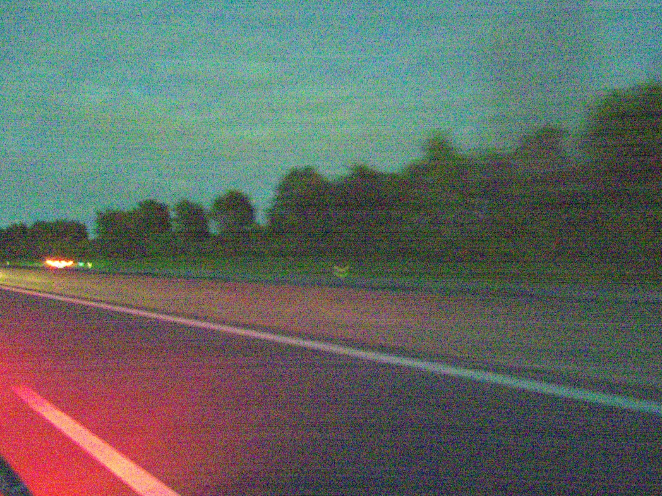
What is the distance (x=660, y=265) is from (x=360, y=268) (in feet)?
64.3

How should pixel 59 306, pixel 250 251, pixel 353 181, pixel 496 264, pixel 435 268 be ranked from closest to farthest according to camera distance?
1. pixel 59 306
2. pixel 496 264
3. pixel 435 268
4. pixel 353 181
5. pixel 250 251

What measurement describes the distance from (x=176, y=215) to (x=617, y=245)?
49248 mm

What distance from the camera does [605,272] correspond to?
966 inches

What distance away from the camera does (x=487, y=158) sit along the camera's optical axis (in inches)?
1163

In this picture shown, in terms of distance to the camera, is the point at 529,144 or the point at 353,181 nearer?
the point at 529,144

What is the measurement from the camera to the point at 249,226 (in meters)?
47.2

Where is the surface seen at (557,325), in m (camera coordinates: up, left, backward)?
(-0.90, -2.68, -5.02)

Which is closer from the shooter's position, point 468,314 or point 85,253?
point 468,314

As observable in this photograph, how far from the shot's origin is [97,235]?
70.2 metres

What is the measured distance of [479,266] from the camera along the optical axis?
29570 mm

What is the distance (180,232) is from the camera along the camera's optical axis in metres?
54.0

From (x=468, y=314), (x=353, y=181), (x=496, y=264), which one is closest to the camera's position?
(x=468, y=314)

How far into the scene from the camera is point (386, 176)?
33666 millimetres

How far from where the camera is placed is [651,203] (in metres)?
23.6

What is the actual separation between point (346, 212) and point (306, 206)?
5.97 metres

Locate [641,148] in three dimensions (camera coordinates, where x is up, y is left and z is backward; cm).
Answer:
(499, -1598, -2202)

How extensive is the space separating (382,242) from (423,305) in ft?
93.5

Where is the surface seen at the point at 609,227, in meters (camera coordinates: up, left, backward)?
(1.12, -16.00, -24.49)

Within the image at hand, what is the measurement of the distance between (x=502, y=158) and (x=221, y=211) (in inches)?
1213

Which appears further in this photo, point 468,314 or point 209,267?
point 209,267

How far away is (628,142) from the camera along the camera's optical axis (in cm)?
2242

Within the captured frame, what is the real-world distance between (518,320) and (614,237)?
23.9 metres
